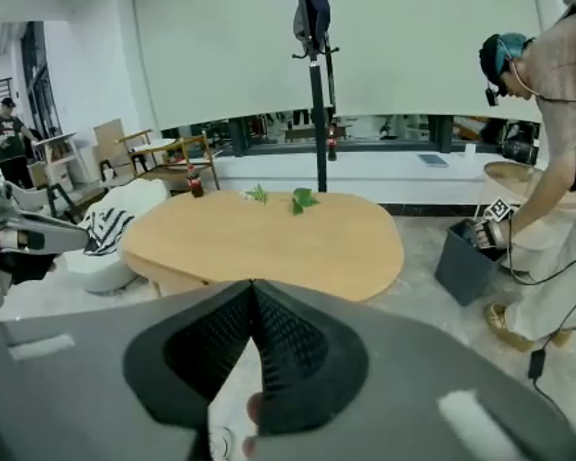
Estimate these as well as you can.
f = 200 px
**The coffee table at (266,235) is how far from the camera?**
60.4 cm.

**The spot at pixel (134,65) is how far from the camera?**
107.5 cm.

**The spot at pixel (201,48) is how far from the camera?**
102.7 cm.

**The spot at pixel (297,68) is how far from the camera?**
104.8 cm.

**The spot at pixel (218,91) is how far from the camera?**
123.8 cm.

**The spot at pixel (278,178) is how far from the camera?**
138.5 cm.

